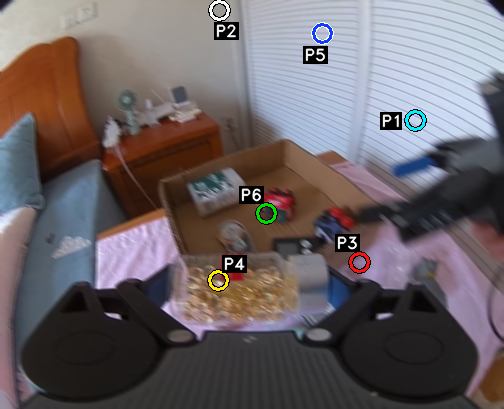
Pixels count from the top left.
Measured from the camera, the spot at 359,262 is 30.3 cm away.
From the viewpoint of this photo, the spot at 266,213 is 35.1 cm away.
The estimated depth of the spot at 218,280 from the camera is 11.8 cm.
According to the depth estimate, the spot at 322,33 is 58.9 cm from the camera.
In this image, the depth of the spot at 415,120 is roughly 44.5 cm.
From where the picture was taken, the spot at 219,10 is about 86.5 cm away.
